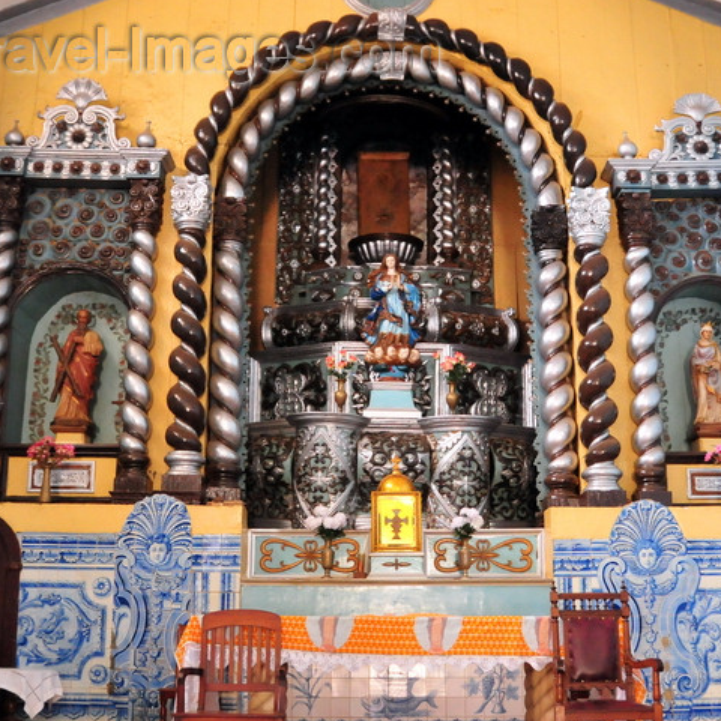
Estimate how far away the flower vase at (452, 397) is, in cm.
1083.6
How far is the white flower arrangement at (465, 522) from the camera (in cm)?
970.3
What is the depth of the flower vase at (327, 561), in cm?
957.8
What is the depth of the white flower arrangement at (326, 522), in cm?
961.7
